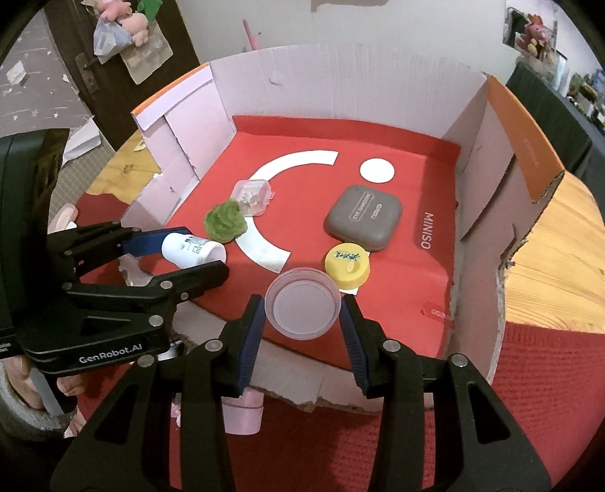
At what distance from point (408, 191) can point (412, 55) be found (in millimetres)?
120

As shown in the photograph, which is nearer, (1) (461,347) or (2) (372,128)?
(1) (461,347)

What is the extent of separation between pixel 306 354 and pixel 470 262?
0.13 metres

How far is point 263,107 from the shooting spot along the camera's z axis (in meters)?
0.23

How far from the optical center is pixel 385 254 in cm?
15.9

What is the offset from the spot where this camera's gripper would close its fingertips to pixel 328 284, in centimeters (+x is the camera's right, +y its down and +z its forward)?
(1.5, -1.2, 0.2)

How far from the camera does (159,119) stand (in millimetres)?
167

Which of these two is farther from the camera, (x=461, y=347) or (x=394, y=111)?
(x=394, y=111)

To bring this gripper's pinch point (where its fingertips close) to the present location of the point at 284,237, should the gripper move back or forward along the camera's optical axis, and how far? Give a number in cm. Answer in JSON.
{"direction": "forward", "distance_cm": 5.3}

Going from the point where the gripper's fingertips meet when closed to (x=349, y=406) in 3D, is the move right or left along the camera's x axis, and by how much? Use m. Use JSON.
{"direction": "right", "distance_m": 0.018}

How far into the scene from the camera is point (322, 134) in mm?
231

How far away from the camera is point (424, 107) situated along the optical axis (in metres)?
0.16

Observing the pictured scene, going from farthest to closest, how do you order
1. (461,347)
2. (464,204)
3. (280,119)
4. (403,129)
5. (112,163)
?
(112,163) → (280,119) → (403,129) → (464,204) → (461,347)

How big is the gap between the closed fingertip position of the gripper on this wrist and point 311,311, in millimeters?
7

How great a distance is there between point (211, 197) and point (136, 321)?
0.533 feet

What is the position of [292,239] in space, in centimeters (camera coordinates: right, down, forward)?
(-0.7, -0.1, 18.0)

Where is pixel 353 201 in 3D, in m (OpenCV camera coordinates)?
(0.039, -0.030, 0.168)

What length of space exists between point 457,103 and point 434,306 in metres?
0.16

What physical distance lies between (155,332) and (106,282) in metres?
0.20

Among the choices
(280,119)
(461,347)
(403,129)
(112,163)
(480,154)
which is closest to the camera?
(461,347)

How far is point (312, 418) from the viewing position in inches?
4.50

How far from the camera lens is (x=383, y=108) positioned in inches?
7.08

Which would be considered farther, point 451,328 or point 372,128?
point 372,128

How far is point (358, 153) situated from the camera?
0.22 metres

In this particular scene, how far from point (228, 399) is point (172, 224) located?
0.17 m

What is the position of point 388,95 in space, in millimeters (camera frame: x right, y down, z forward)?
(77, -129, 166)

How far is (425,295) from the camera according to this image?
0.14 metres
